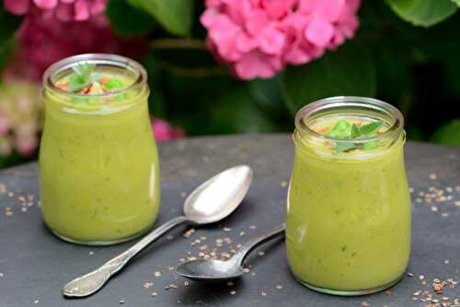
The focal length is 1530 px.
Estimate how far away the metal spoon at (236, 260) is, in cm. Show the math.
Opposite edges: (177, 272), (284, 230)
Real size parallel to the image plane ≈ 5.8 cm
Size in the image = sqrt((284 - 177)^2 + (272 - 230)^2) = 115 px
Depth = focal length * real size / size in the image = 1530 * 5.8 / 115 = 77.2 cm
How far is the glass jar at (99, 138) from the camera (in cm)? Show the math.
Opposite edges: (100, 54), (99, 244)
Real size parallel to the image plane ≈ 10.1 cm
Size in the image = sqrt((100 - 99)^2 + (244 - 54)^2) = 190 px
Depth = focal length * real size / size in the image = 1530 * 10.1 / 190 = 81.3 cm
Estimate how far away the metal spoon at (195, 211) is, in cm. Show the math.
Opposite edges: (67, 297), (252, 173)
Real size parallel to the image plane ≈ 12.3 cm
Size in the image = sqrt((252 - 67)^2 + (297 - 173)^2) = 223 px
Depth = focal length * real size / size in the image = 1530 * 12.3 / 223 = 84.4 cm
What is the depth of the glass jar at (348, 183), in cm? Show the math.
Opposite edges: (349, 96), (348, 296)
Real size parallel to the image plane ≈ 9.8 cm
Size in the image = sqrt((349 - 348)^2 + (296 - 96)^2) = 200 px
Depth = focal length * real size / size in the image = 1530 * 9.8 / 200 = 75.0 cm
